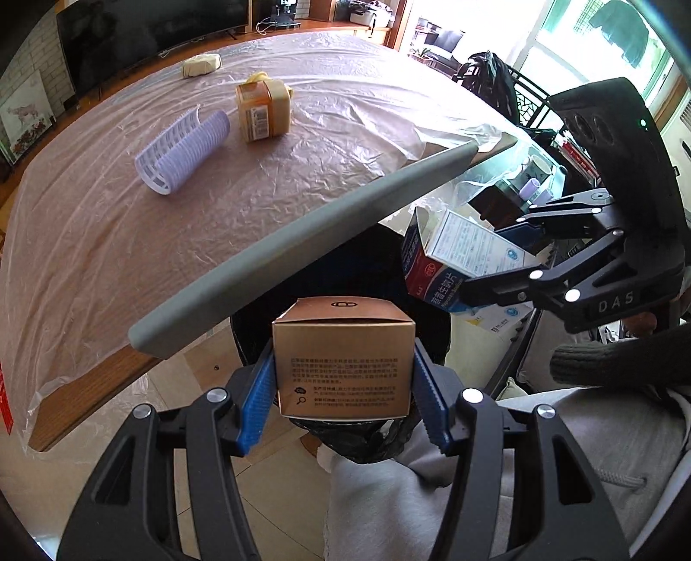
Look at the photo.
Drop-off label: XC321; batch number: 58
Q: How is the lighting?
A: Bright daylight comes from the upper right, washing out the window area while the far left stays darker.
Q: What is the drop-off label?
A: The drop-off label is XC321.
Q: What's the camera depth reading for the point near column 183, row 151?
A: About 13.5 cm
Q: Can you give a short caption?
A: A gripper holds a small brown box over a black bin beside a plastic-covered table.
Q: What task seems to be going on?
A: Someone seems to be clearing items off the table and dropping them into a bin with hand-held grippers.
